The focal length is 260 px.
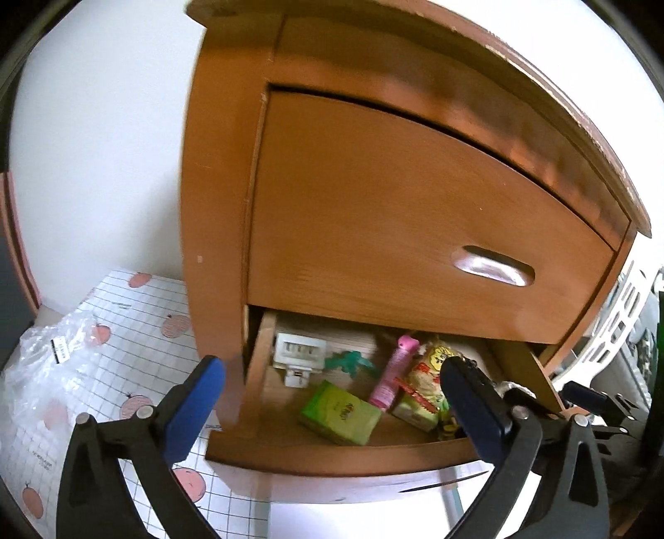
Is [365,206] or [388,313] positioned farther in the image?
[388,313]

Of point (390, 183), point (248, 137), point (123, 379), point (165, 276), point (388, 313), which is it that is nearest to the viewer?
point (248, 137)

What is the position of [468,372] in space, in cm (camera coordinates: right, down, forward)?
(5.7, 3.6, 9.0)

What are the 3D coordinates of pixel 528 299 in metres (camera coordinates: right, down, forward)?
(0.187, 0.014, 0.189)

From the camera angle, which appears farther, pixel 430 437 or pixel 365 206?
pixel 430 437

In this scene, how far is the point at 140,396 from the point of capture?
31.8cm

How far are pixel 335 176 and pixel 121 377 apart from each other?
0.49m

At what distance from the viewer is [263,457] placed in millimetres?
101

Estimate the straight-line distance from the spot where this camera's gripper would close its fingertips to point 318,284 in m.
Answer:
0.06

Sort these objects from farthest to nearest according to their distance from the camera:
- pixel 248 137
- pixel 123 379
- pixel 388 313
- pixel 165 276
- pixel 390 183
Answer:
pixel 165 276 → pixel 123 379 → pixel 388 313 → pixel 390 183 → pixel 248 137

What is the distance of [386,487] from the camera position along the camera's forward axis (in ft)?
0.42

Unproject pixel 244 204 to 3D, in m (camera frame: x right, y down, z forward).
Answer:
(-0.050, -0.047, 0.138)

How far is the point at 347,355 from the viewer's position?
11.20 inches

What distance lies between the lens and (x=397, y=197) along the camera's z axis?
142 mm

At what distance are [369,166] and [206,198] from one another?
9.7 cm

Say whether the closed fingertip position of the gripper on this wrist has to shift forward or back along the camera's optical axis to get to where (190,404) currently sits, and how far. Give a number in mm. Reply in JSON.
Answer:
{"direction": "back", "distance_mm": 56}

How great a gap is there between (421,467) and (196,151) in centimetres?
21.7

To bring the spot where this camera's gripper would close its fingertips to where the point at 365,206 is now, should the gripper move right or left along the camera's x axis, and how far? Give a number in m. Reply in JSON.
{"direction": "right", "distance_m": 0.021}

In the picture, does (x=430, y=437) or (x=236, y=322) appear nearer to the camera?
(x=236, y=322)

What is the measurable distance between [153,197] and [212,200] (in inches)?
20.62

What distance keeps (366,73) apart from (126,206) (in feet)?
2.22

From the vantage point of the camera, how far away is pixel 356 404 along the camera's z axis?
0.21 m

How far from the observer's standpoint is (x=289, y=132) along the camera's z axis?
0.390 feet

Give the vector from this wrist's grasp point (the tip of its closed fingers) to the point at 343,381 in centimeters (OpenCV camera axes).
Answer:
(1.4, 6.9, 13.0)

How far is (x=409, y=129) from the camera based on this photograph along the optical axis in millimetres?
117

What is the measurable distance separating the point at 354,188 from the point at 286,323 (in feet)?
0.68

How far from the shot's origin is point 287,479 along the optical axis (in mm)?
103
